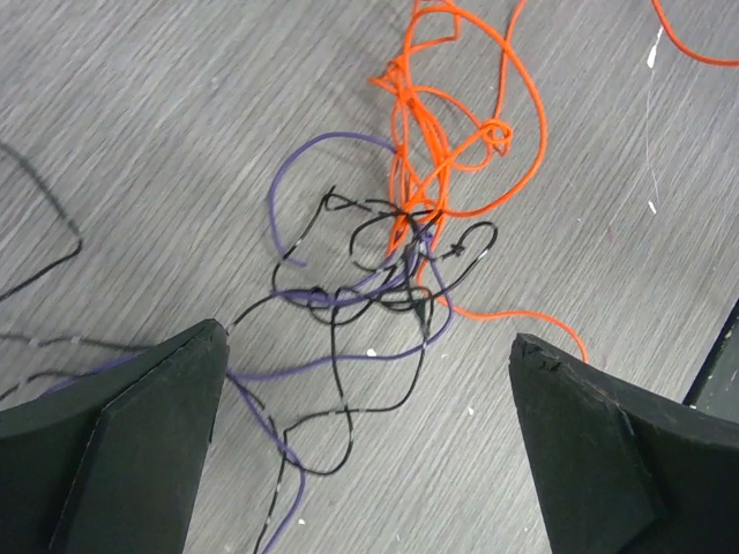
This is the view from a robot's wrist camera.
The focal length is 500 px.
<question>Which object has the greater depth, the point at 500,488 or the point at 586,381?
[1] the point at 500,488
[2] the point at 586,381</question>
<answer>[1]</answer>
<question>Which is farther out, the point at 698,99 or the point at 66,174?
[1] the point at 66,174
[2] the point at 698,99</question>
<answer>[2]</answer>
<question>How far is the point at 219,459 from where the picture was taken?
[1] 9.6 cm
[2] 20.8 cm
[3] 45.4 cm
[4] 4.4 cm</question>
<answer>[2]</answer>
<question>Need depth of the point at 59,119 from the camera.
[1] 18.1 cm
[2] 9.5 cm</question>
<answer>[1]</answer>
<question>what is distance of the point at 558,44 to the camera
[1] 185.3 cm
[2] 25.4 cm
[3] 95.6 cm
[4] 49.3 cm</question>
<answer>[2]</answer>
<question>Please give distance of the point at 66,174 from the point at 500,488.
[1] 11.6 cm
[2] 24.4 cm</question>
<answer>[2]</answer>
